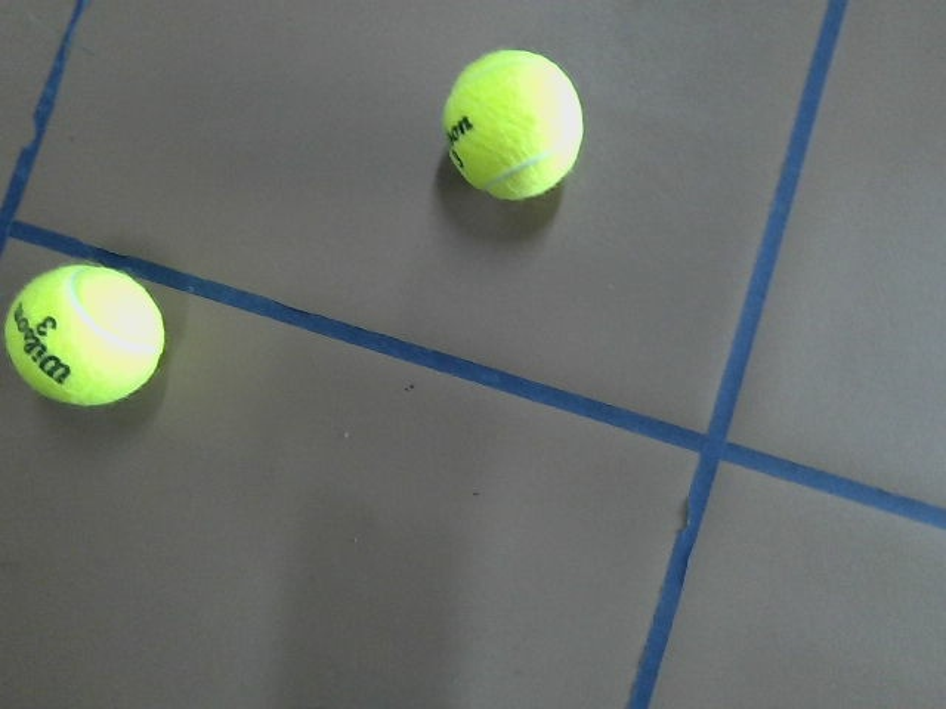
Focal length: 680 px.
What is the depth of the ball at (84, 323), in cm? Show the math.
True size ≈ 6.7 cm
Edges: (84, 265), (84, 405)
Size in pixels = 405 − 265 = 140 px
Depth = focal length × true size / size in pixels = 680 × 6.7 / 140 = 32.5 cm
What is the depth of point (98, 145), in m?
0.380
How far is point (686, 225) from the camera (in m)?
0.363
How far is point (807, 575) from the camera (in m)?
0.348
